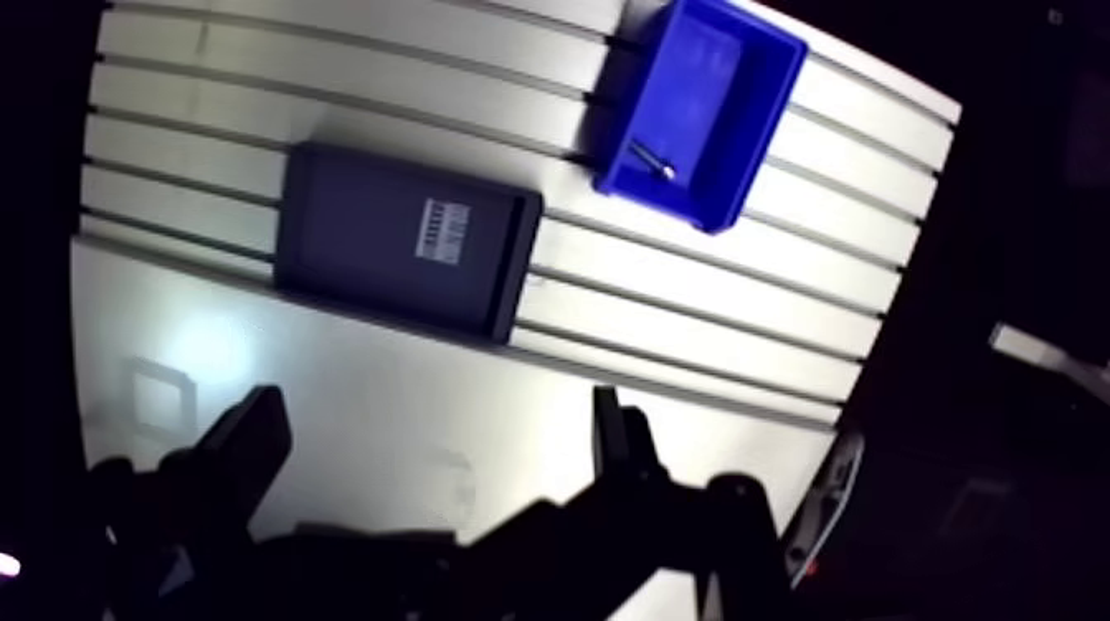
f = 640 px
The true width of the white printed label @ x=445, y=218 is 3.9 cm.
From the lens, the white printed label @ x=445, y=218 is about 50.8 cm away.
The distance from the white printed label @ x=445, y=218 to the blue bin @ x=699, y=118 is 22.3 cm.
